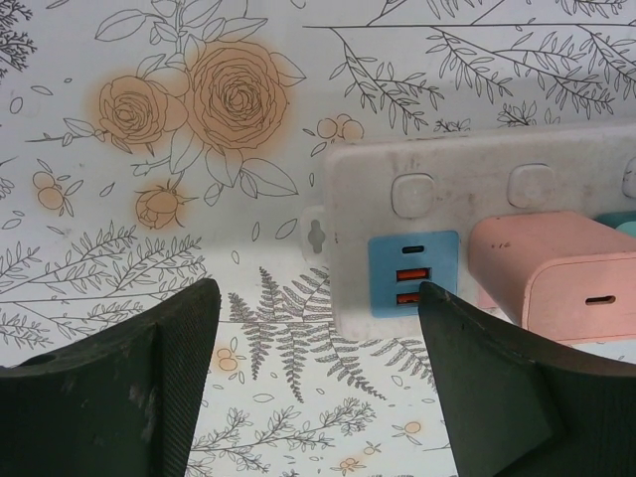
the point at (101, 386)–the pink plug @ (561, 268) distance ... 11.6 centimeters
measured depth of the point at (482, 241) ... 13.6 centimeters
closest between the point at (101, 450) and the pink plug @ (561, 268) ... The point at (101, 450)
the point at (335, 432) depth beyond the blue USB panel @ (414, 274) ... 6.3 centimeters
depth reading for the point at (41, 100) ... 15.2 centimeters
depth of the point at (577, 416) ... 5.8 centimeters
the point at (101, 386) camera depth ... 7.0 centimeters
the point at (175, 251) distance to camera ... 17.4 centimeters
